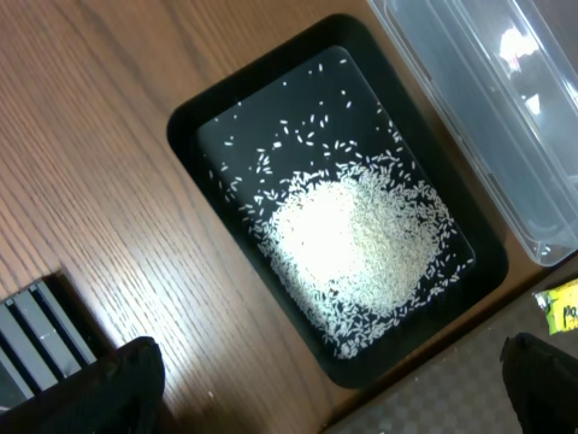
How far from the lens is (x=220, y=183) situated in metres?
0.35

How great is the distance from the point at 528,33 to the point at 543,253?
0.709 feet

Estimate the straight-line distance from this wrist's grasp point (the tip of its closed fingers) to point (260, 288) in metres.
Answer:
0.26

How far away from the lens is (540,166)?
0.915 ft

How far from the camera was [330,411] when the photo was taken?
355 mm

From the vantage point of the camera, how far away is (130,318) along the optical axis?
34.8cm

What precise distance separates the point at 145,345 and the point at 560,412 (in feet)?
0.29

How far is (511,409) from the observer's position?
0.36 m

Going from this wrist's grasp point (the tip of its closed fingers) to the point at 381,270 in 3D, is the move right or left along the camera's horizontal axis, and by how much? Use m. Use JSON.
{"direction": "right", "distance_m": 0.076}

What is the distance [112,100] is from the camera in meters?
0.35

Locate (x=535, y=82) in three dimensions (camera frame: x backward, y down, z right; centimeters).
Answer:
(-35.7, -13.2, 24.1)

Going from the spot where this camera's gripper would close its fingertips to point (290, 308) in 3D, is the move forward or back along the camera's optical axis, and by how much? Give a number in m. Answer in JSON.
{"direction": "forward", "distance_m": 0.257}

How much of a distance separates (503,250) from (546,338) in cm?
10.3

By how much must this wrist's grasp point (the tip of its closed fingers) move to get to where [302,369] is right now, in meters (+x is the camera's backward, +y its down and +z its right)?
(-0.259, 0.104, 0.004)

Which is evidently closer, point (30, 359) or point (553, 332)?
point (30, 359)

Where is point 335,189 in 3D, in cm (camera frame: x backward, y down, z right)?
(-35.3, -2.4, 4.3)

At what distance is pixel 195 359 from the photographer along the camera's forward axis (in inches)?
13.78

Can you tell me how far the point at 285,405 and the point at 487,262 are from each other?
9.05 inches

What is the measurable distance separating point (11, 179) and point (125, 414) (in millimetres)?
331

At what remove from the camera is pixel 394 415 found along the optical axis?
0.35m

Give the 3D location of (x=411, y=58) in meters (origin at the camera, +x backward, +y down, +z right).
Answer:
(-0.352, -0.147, 0.114)

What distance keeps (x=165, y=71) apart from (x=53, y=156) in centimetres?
11.6

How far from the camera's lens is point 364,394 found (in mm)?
356

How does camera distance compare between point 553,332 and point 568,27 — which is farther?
point 553,332
